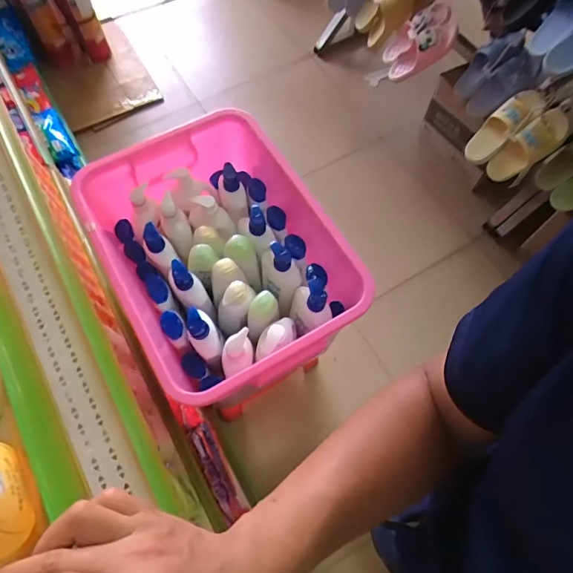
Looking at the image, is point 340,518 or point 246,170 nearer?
point 340,518

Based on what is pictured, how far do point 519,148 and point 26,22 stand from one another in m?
2.09

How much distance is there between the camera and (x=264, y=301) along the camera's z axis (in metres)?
0.85

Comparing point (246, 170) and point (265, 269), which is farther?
point (246, 170)

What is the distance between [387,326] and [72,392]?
116.5 cm

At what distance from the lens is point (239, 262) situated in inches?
36.50

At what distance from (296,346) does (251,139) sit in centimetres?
49.2

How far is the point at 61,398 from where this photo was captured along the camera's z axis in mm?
603

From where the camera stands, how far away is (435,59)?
1287mm

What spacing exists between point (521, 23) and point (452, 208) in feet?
2.61

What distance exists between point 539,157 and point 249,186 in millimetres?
825

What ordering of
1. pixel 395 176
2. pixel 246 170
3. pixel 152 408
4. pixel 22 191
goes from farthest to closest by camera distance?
pixel 395 176
pixel 246 170
pixel 152 408
pixel 22 191

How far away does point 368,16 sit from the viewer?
132.9 cm

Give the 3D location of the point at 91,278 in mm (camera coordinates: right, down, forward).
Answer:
(-442, -18, 975)

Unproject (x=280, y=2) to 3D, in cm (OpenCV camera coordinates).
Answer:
(-3.2, -161.0, 243.8)

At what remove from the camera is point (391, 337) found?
1.56m

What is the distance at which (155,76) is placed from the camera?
7.229 feet

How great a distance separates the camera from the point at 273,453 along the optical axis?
135.6 cm

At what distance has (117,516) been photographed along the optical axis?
25.8cm

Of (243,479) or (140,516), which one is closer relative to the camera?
(140,516)

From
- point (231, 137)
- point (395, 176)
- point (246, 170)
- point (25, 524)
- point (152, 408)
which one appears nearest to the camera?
point (25, 524)

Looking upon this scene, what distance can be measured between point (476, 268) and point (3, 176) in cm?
137.3

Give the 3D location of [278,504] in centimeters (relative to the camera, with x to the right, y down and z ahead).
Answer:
(-0.6, 16.0, 31.5)
